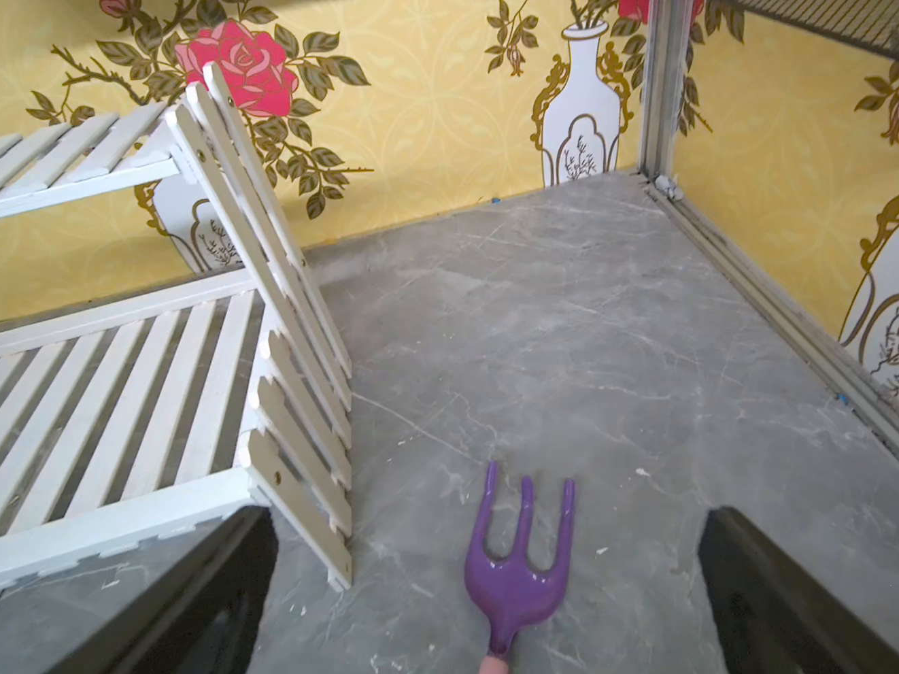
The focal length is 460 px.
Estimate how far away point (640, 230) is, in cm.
59.7
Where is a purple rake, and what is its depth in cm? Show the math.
Position in the image: (516, 594)
Edge pixels: (465, 562), (566, 586)
Span in the image = √((566 − 465)² + (586 − 562)²) = 104 px
True span ≈ 7.0 cm
Depth = focal length × true span / span in the image = 460 × 7.0 / 104 = 31.0 cm
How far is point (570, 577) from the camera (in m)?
0.32
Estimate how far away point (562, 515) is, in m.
0.35
